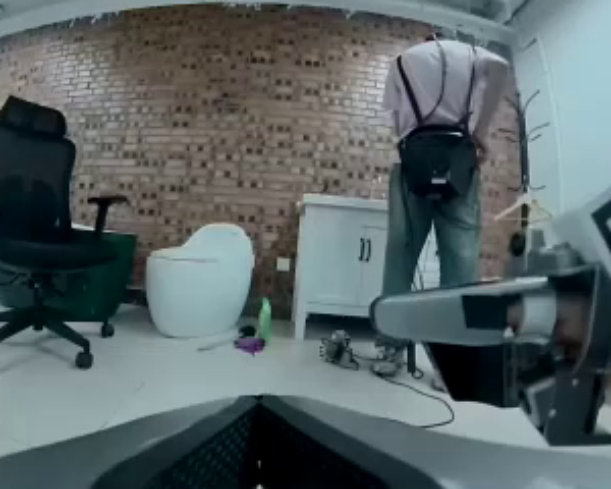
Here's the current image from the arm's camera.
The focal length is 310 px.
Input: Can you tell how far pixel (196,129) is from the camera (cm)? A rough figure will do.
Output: About 204 centimeters.
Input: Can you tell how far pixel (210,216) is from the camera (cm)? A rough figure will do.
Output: About 204 centimeters.
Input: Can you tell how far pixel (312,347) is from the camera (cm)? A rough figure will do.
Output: About 153 centimeters.
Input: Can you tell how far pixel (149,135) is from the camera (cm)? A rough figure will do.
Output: About 200 centimeters.
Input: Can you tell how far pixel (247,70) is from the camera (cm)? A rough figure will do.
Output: About 209 centimeters.
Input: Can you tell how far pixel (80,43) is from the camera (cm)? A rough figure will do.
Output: About 194 centimeters.
